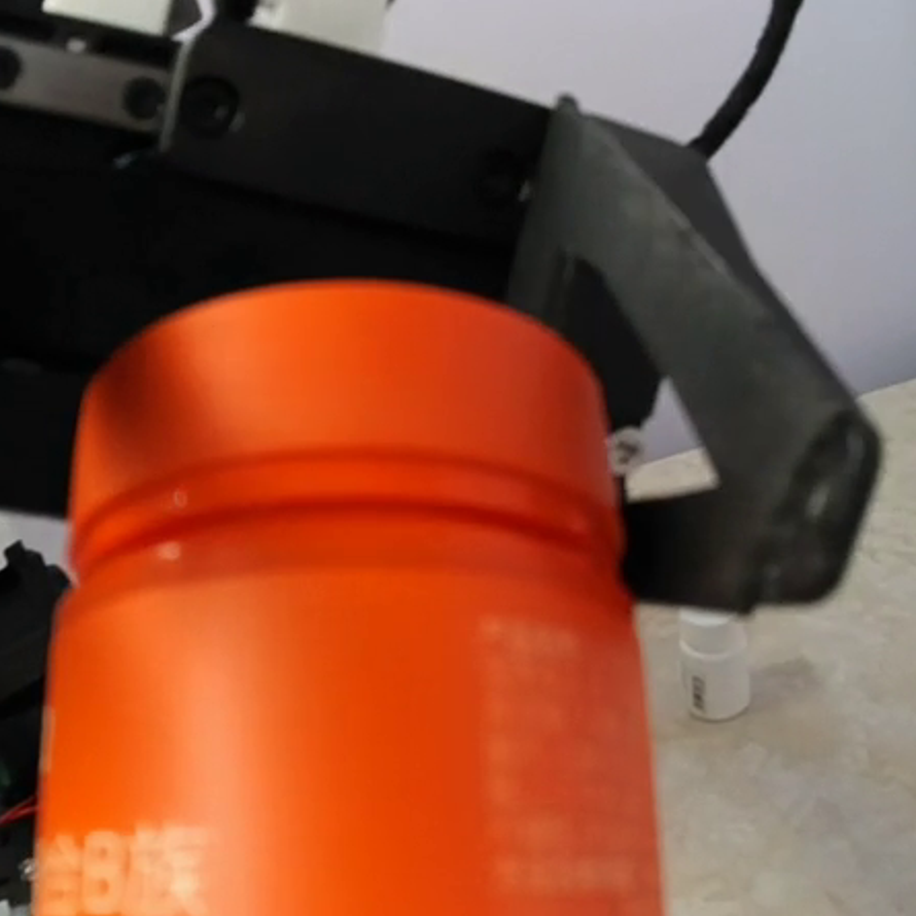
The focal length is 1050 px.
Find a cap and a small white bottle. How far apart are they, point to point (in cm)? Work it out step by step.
Cap: pixel (334, 423), depth ≈ 7.3 cm
Small white bottle: pixel (711, 665), depth ≈ 48.6 cm
Difference in the image plane ≈ 20.6 cm
Depth difference = 48.6 - 7.3 = 41.3 cm
Total distance = sqrt(difference in the image plane^2 + depth difference^2) = sqrt(20.6^2 + 41.3^2) = 46.2 cm
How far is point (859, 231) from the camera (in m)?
0.781
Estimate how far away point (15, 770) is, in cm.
55.3
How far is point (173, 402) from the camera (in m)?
0.079
